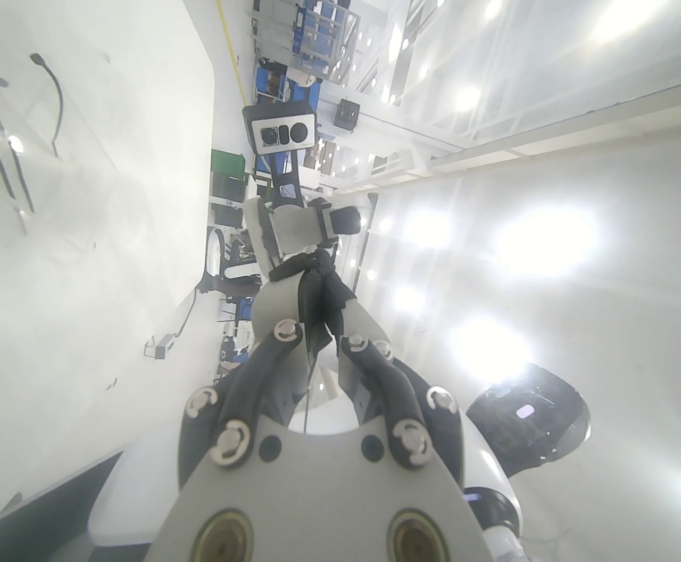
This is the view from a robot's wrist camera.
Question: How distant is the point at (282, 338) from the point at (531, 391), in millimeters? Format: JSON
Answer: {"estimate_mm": 667}

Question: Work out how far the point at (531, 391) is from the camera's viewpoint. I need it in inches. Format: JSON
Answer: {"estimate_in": 20.4}

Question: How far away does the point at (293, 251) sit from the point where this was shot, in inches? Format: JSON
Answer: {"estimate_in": 9.3}

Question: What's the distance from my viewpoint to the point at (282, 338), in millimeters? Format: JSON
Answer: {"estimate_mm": 91}

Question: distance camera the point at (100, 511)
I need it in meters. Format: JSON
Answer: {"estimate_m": 0.284}

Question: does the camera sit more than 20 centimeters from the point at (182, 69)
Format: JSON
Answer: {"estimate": true}

